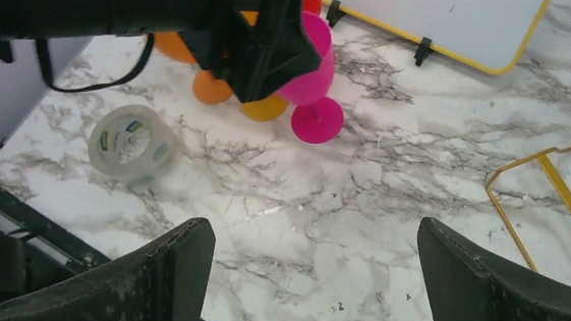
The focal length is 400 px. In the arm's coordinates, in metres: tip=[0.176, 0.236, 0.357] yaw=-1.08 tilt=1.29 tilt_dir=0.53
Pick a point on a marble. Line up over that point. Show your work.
Marble: at (318, 285)
Going straight down, the gripper lands at: (367, 314)
Offset right in the image ≈ -0.057 m
Offset up in the image ≈ 0.033 m
Image right, in the arm's axes = (cos(yaw), sin(yaw)) = (cos(-1.08), sin(-1.08)) = (0.471, -0.882)
Image up, in the arm's axes = (-sin(yaw), cos(yaw)) = (0.882, 0.471)
Move = offset right · image right + offset up · image up = -0.057 · (0.471, -0.882) + 0.033 · (0.882, 0.471) = (0.002, 0.066) m
Target = tip + move = (0.176, 0.236) + (0.002, 0.066) = (0.178, 0.302) m
Distance to move = √(0.002² + 0.066²) = 0.066 m
Lined up before moving (within 0.02 m)? 0.066 ≥ 0.02, so no
